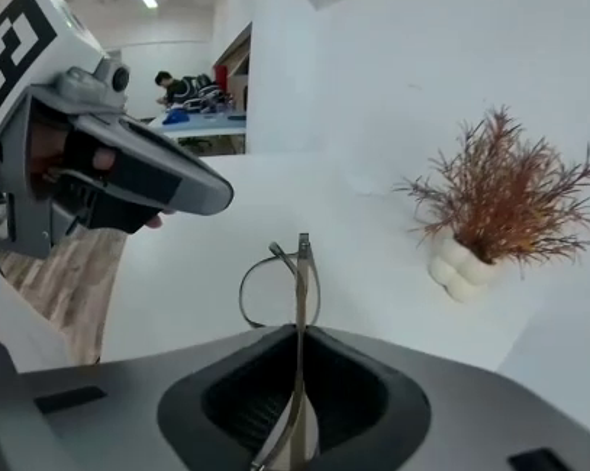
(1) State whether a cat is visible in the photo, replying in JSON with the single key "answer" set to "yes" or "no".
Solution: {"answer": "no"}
(2) How far does the white table at column 352, row 221 sit from the spot at column 384, row 267 (cm)? Round it. Digits only.
Solution: 13
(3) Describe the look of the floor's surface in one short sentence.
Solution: The floor has a brown wood-plank pattern.
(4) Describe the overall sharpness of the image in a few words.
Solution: Slightly soft and blurry
(5) distance from camera to the spot at column 474, row 64 (cm)? Round it. Digits only.
Solution: 25
(6) Quick one: depth of the white table at column 352, row 221 (cm)? Round it. Digits only.
Solution: 44
(7) Can you estimate how far the spot at column 122, row 180 is from the spot at column 374, row 80 (cm)? Round it. Digits only.
Solution: 63
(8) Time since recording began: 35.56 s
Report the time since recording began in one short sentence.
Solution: The time since recording began is 35.56 s.
